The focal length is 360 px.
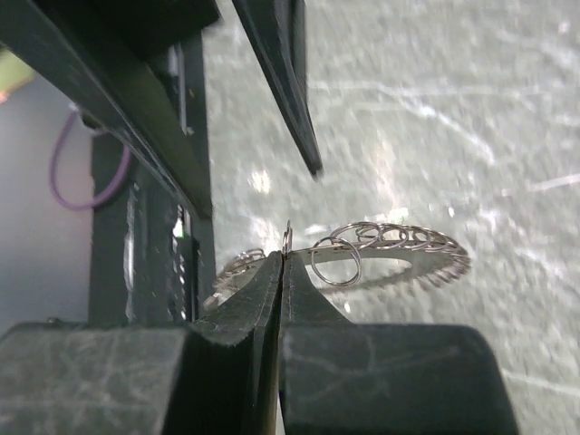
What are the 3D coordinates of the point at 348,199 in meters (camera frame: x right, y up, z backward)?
(0.056, 0.017, -0.386)

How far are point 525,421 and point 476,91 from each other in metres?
0.328

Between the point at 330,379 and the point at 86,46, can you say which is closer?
the point at 330,379

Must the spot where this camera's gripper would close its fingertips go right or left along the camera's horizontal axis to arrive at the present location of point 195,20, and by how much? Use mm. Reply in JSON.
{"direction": "left", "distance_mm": 37}

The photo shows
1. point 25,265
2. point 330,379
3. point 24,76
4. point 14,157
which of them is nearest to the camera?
point 330,379

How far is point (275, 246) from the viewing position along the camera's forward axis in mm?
386

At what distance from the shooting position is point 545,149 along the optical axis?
36.1cm

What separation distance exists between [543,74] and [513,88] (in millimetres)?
35

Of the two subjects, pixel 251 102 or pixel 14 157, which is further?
pixel 14 157

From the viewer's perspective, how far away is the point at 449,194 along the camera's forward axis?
366mm

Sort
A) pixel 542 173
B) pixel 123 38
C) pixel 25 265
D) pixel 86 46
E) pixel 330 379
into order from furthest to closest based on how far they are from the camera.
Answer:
pixel 25 265
pixel 542 173
pixel 123 38
pixel 86 46
pixel 330 379

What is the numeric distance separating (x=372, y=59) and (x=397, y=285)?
0.278 m

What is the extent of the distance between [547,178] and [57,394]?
424 millimetres

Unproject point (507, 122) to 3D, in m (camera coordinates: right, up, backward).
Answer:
(0.227, 0.100, -0.379)

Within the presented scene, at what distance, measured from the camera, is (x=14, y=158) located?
504mm

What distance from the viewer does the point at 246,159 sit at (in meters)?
0.429

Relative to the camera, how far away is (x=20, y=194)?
48.0cm

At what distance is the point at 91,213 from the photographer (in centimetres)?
44.4

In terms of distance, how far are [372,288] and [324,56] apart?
297mm

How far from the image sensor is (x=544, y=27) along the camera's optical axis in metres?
0.406

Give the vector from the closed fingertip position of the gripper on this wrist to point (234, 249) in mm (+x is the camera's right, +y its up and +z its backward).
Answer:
(-64, -19, -245)

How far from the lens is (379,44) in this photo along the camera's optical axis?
444mm

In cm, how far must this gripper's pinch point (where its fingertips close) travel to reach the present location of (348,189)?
25.3

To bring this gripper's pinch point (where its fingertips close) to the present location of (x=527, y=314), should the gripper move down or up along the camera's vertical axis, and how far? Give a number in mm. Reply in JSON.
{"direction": "down", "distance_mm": 71}

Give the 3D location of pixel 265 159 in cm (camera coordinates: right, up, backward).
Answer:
(-3.6, 6.7, -42.4)

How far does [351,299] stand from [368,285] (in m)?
0.022

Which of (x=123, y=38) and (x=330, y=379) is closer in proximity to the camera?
(x=330, y=379)
